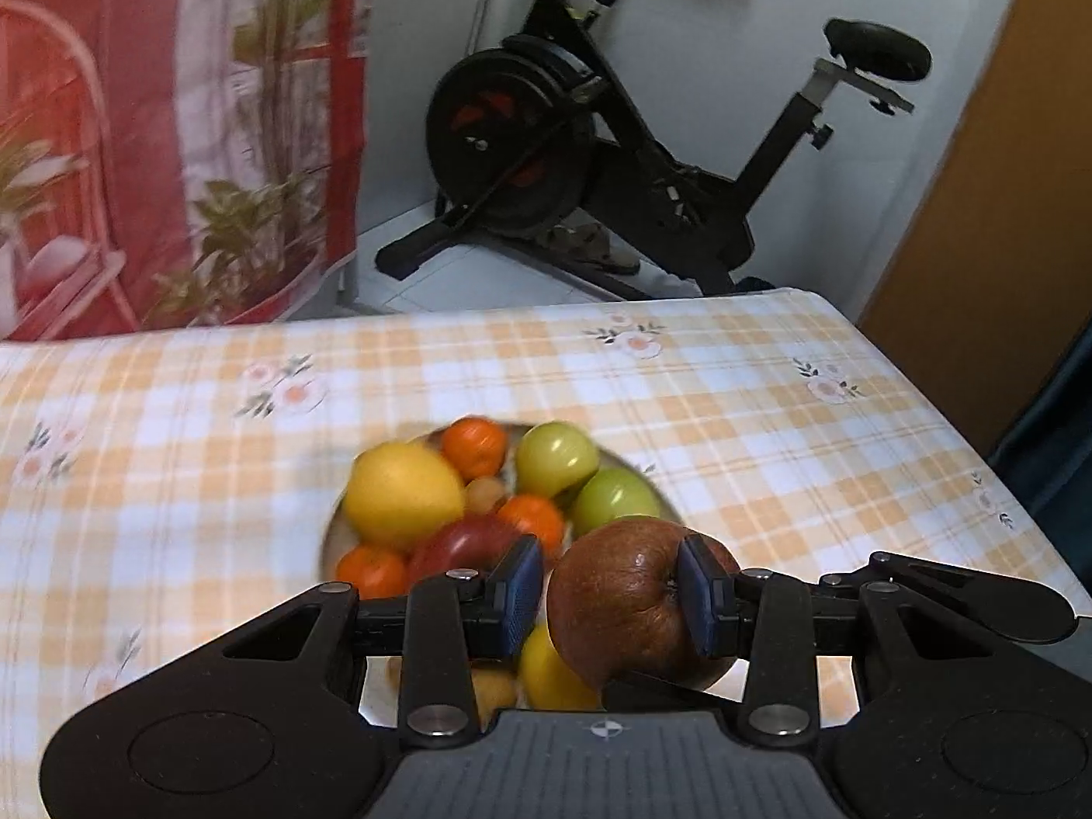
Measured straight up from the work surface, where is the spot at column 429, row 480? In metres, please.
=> It's 0.05 m up.
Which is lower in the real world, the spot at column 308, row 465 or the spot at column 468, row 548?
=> It's the spot at column 308, row 465.
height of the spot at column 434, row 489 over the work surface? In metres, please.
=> Its height is 0.05 m.
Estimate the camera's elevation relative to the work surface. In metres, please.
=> The camera is at 0.27 m.
